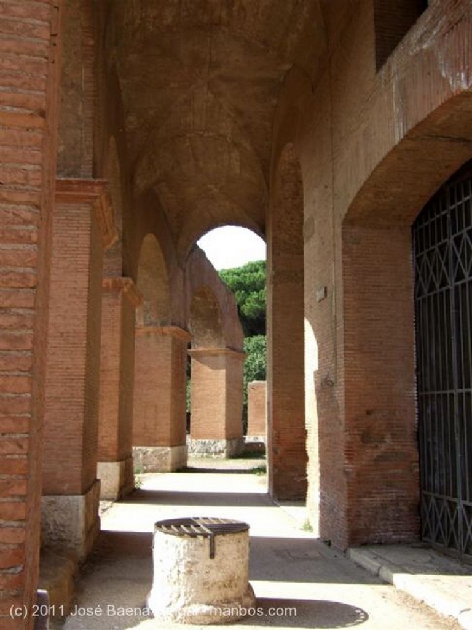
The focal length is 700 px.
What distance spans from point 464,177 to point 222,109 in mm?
7701

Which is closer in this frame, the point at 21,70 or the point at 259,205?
the point at 21,70

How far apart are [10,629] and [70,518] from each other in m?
5.27

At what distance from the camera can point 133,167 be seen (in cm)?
1441

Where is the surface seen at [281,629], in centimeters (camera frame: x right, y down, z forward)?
(35, 243, 539)

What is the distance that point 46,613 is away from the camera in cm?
317

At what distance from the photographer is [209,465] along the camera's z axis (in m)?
23.1

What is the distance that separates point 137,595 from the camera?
6430 mm

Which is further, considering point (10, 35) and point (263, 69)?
point (263, 69)

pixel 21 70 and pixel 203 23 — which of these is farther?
pixel 203 23

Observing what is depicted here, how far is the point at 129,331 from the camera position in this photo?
14.7m

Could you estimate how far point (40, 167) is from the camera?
3207mm

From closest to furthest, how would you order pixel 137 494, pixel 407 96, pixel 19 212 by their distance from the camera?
pixel 19 212 < pixel 407 96 < pixel 137 494

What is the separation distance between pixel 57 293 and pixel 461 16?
17.3 feet

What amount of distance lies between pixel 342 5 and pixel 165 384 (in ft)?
39.5

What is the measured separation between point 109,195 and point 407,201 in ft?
12.0

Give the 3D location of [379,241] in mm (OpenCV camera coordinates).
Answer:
(1798, -920, 8750)

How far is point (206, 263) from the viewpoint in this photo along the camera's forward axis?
82.1 ft

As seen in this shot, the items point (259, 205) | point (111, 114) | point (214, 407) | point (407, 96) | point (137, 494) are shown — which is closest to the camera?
point (407, 96)

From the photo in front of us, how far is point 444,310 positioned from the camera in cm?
800

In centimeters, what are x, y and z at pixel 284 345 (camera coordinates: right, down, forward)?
(96, 60, 1385)

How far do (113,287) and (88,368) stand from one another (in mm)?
5169

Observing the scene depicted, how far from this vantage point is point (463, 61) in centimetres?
579
